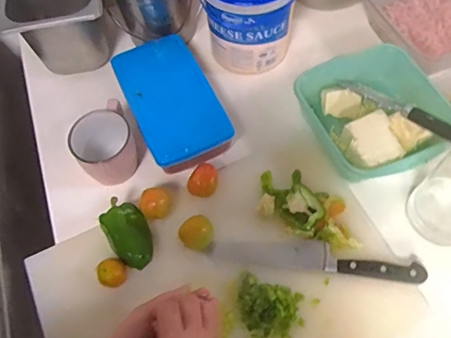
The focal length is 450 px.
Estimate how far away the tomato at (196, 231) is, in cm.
62.0
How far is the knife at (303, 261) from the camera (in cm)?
60.2
